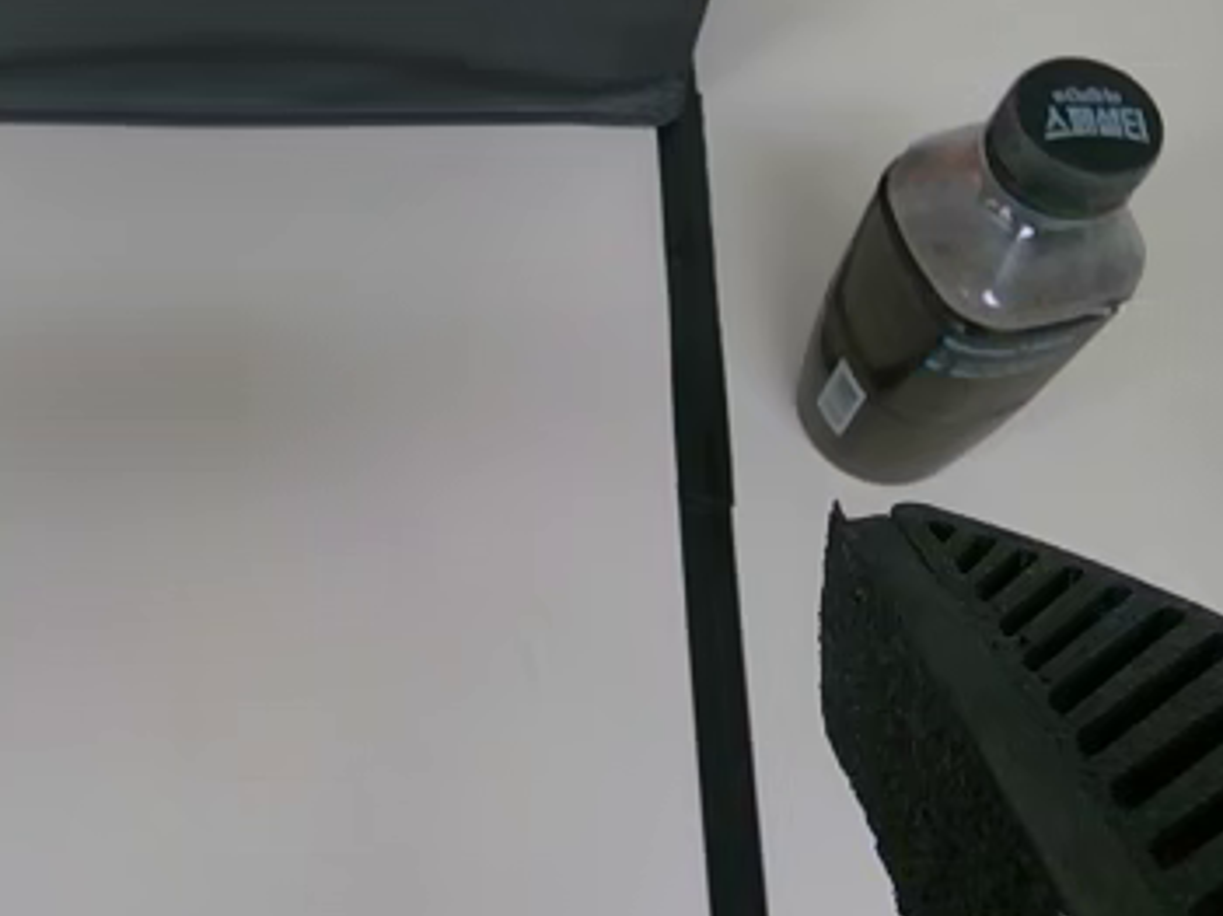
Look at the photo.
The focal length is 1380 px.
The breadth of the bottle is about 7.4 cm.
The camera is separated from the black cap by 33.9 cm.
The black cap is roughly 3.8 cm across.
The estimated distance from the black cap @ [1077, 127] to the bottle @ [1001, 249] is 3.8 cm.
